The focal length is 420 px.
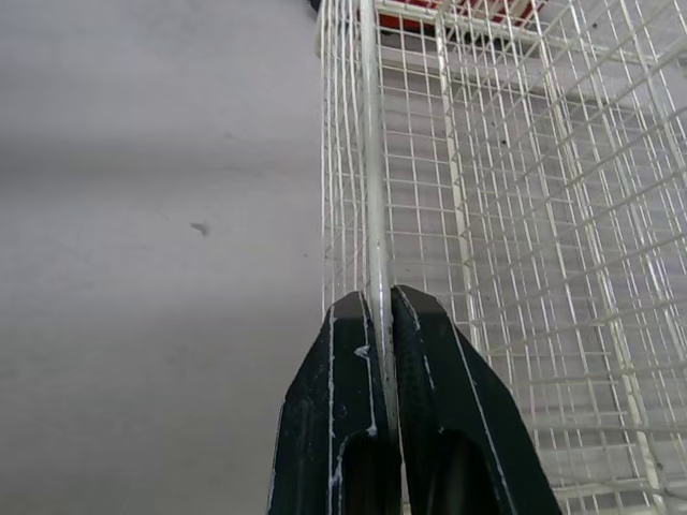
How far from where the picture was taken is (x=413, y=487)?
67mm

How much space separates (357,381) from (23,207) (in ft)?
0.596

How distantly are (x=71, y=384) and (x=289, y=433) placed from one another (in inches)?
5.53

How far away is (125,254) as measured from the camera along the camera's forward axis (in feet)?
0.592

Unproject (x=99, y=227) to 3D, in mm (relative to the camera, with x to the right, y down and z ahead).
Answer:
(-104, -15, 181)

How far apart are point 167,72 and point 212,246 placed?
9.7 cm

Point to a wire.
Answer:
(370, 161)

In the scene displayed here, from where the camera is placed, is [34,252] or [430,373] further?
[34,252]

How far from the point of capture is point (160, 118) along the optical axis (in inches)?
8.02

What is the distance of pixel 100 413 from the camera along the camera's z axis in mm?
160

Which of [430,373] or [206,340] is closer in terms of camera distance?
[430,373]

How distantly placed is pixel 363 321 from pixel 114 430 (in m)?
0.134

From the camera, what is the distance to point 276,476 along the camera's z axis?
57 millimetres

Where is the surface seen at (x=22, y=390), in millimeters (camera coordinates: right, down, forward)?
(-119, 48, 157)

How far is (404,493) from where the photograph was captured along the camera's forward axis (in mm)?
75

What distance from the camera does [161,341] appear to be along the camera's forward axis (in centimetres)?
17.3

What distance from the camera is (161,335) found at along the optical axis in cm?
17.3

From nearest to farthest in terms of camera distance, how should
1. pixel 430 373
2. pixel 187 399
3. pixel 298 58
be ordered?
pixel 430 373 → pixel 187 399 → pixel 298 58
